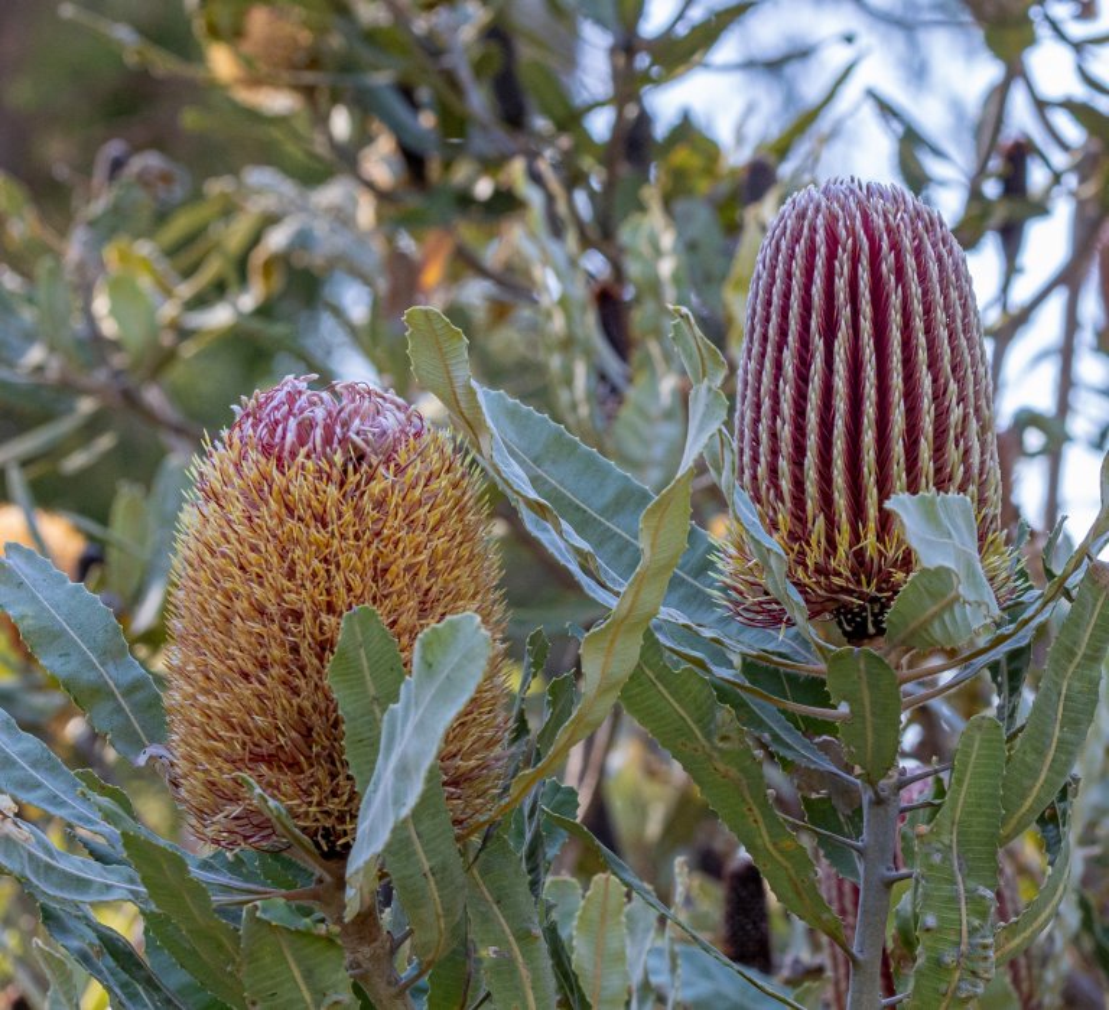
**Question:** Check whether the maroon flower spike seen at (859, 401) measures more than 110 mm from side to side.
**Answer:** No.

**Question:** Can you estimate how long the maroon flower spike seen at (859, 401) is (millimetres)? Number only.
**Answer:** 117

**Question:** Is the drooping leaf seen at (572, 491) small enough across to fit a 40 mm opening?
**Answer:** Yes.

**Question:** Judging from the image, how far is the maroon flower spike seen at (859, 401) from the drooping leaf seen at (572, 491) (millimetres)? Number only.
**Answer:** 82

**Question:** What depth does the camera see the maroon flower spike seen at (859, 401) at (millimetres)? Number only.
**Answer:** 571

